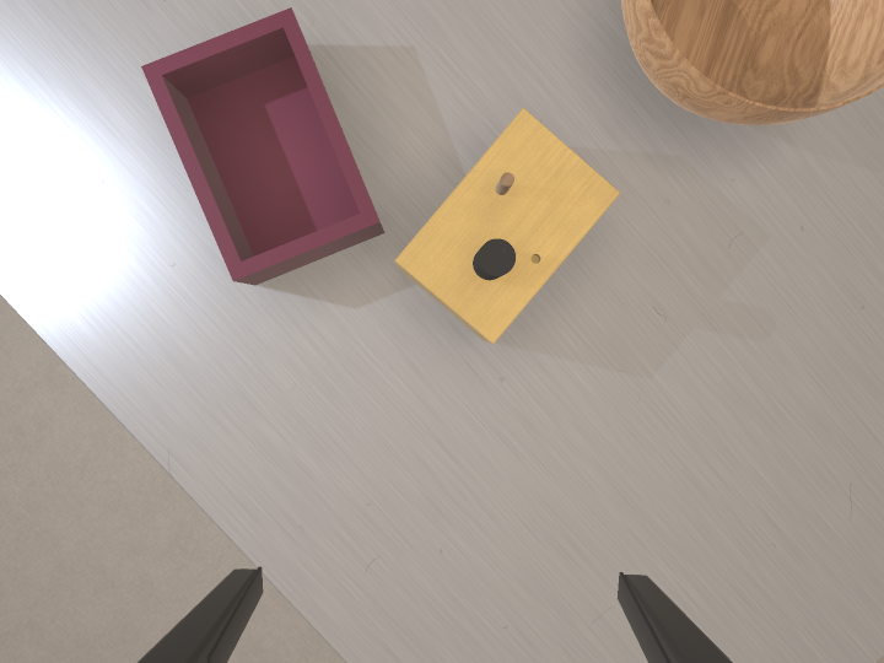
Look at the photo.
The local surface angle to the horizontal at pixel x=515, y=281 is 0 degrees.
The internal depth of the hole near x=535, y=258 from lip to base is 0.4 centimeters.
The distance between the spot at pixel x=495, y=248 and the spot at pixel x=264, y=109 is 15.7 centimeters.
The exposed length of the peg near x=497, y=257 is 2.5 centimeters.
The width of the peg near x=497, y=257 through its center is 1.6 centimeters.
